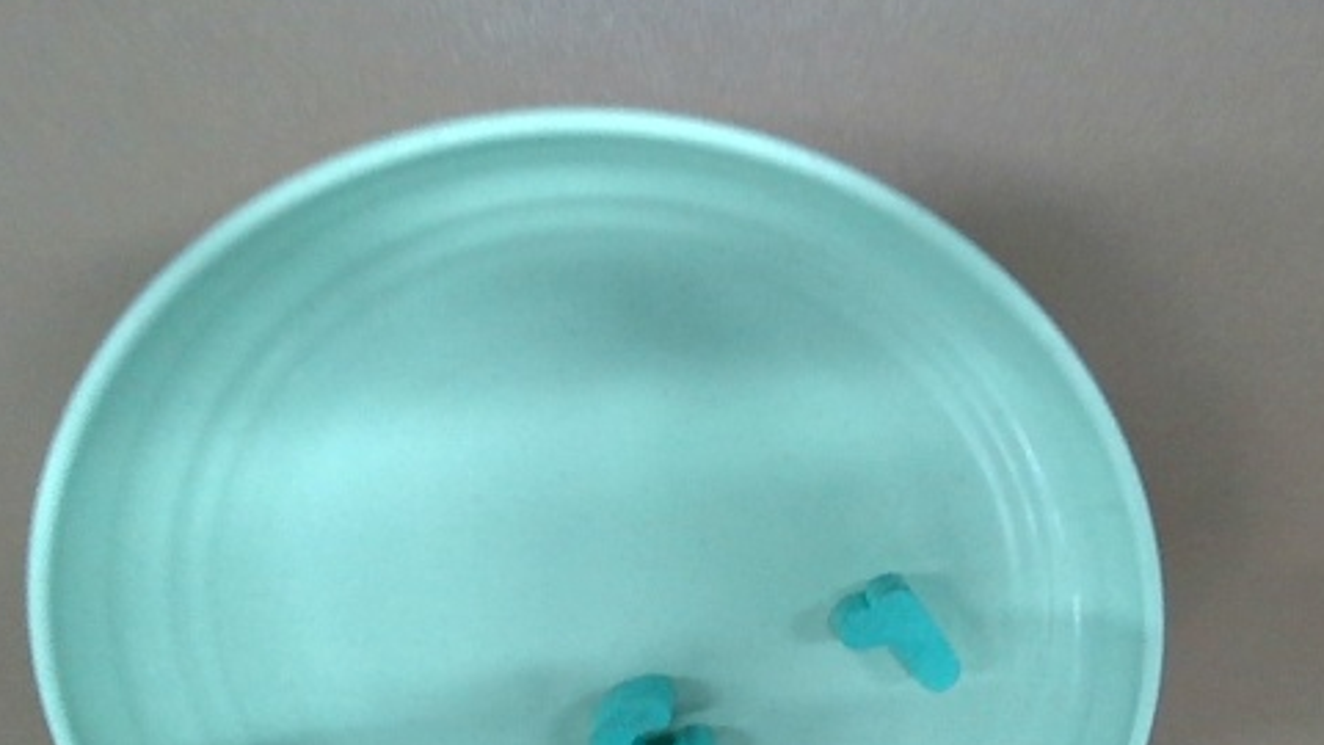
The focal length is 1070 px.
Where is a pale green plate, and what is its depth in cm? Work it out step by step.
Position in the image: (404, 382)
Edges: (28, 561), (1156, 552)
Size in the image = √((1156 − 28)² + (561 − 552)²) = 1128 px
Real size ≈ 19.0 cm
Distance = focal length × real size / size in the image = 1070 × 19.0 / 1128 = 18.0 cm
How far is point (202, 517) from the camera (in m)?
0.193
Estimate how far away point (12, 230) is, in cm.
18.4
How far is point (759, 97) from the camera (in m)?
0.181
